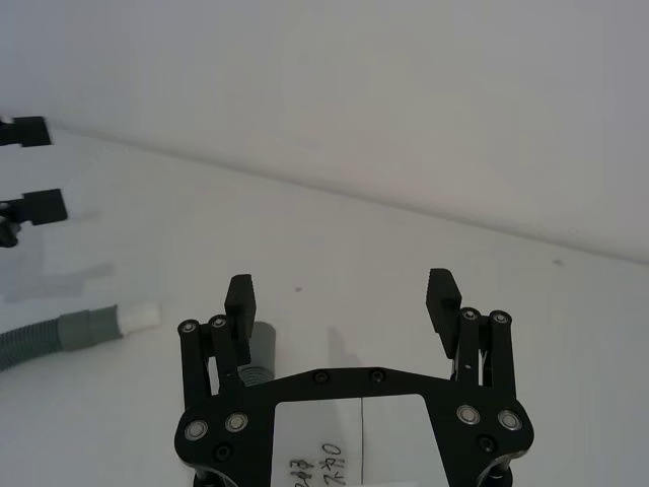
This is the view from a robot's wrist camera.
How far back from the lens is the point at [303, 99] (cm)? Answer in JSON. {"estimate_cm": 41.6}
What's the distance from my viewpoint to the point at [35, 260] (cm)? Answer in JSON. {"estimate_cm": 33.8}
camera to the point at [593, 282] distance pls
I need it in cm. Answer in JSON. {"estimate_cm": 39.3}
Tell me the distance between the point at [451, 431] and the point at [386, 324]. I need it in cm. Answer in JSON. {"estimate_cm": 22.8}
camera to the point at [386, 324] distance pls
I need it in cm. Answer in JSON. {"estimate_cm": 32.9}
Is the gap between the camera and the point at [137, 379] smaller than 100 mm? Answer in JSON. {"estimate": false}
